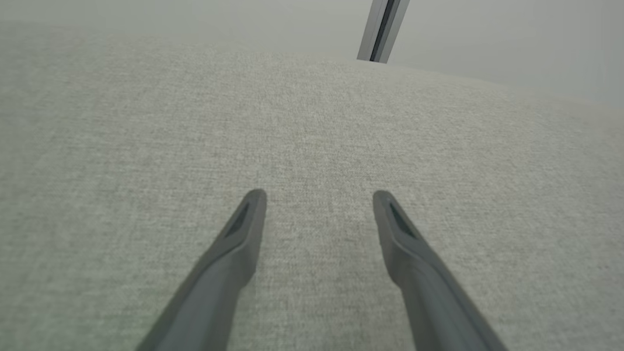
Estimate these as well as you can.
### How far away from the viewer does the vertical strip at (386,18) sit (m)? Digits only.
0.567

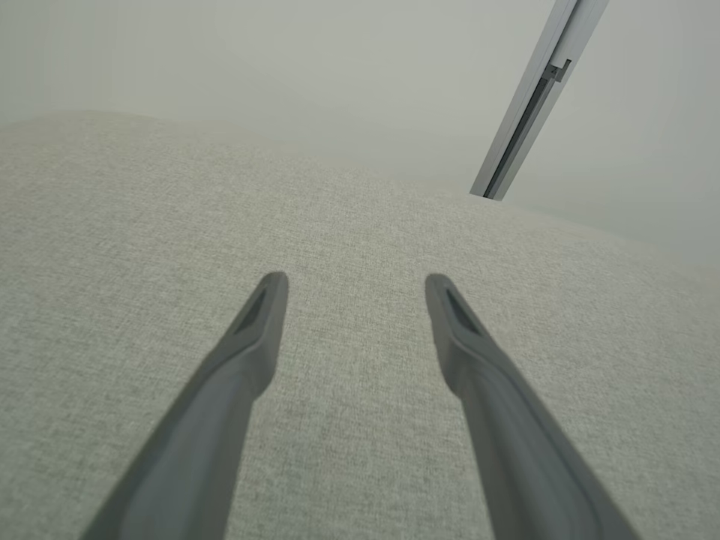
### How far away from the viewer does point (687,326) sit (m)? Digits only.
0.276

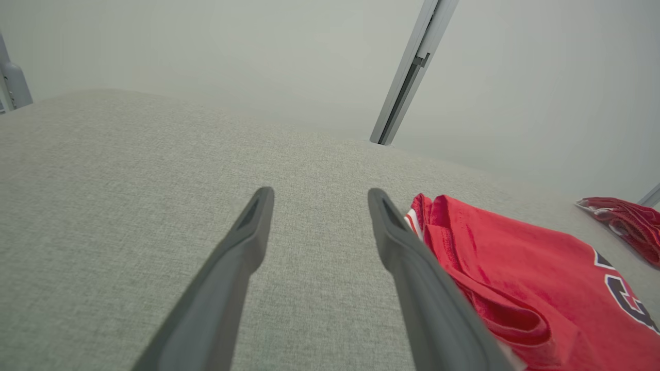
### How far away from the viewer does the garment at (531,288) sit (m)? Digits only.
0.183

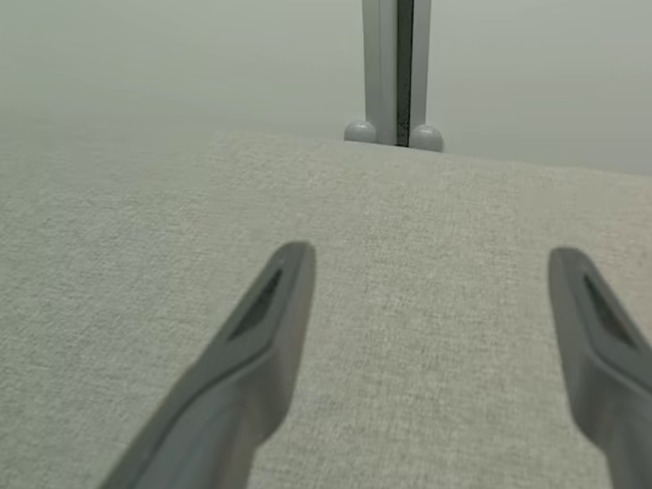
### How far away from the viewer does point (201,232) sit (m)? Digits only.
0.303

